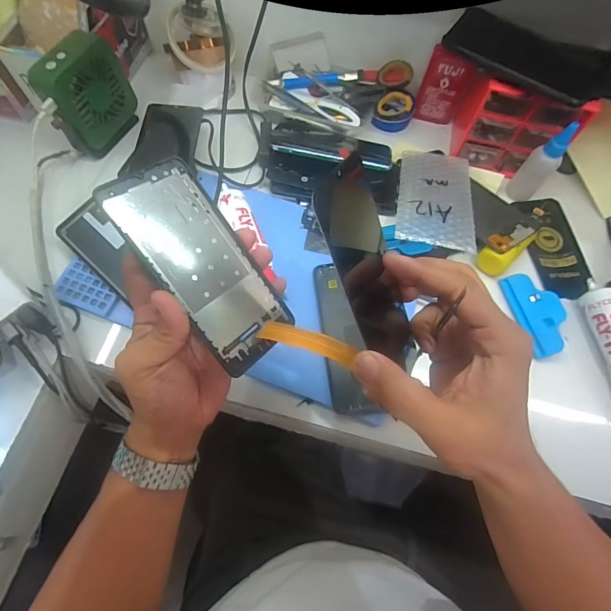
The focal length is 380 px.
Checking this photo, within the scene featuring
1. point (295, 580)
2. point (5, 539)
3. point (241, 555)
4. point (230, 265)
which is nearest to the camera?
point (230, 265)

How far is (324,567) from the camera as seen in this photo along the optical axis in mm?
368

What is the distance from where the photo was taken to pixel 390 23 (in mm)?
512

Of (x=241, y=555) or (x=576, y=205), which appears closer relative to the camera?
(x=241, y=555)

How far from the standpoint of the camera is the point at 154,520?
29.7cm

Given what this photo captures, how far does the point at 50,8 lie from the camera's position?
44.5 centimetres

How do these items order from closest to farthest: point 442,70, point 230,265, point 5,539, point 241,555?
point 230,265 → point 5,539 → point 241,555 → point 442,70

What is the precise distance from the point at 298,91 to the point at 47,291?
41.2 centimetres

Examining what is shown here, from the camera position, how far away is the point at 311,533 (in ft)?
1.531

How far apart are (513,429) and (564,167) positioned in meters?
0.502

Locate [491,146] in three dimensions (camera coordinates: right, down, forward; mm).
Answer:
(251, -215, 515)

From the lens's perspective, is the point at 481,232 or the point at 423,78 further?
the point at 423,78

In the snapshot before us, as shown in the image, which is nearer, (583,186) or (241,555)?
(241,555)

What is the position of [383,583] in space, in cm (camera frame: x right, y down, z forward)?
(7.4, 26.6, 36.4)

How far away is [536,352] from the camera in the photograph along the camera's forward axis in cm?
42.6

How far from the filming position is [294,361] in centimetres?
39.8

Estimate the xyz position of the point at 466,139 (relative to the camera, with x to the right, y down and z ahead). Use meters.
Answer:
(0.211, -0.217, 0.499)

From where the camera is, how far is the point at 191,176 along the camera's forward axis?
295 mm

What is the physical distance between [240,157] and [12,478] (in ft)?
1.491

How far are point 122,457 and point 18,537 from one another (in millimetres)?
225

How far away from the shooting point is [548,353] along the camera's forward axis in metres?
0.417

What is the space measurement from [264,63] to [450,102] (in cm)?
27.6

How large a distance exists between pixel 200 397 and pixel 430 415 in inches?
7.18
